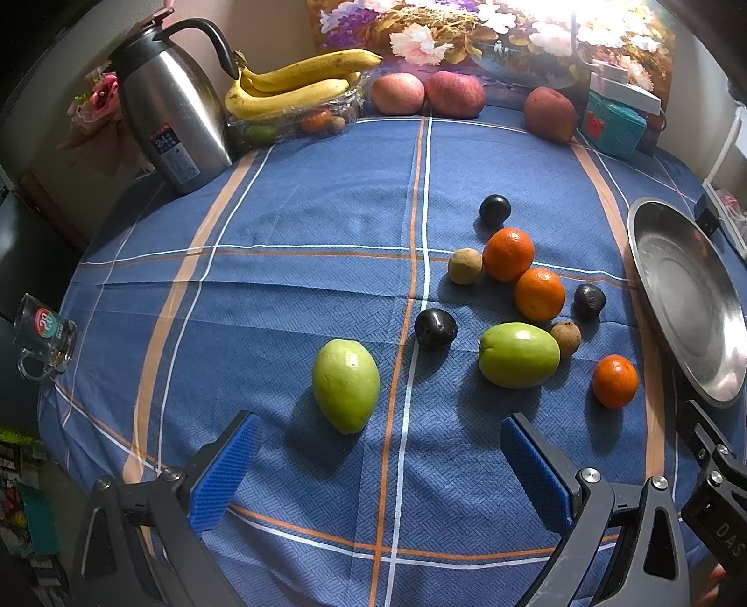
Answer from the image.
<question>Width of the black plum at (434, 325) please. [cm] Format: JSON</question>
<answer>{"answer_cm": 2.5}</answer>
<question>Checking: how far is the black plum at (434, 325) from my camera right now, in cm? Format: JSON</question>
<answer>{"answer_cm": 16.6}</answer>
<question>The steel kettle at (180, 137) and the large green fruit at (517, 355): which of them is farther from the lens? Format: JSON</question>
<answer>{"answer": "steel kettle"}</answer>
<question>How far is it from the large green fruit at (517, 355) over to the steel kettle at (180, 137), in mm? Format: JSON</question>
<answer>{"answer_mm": 405}</answer>
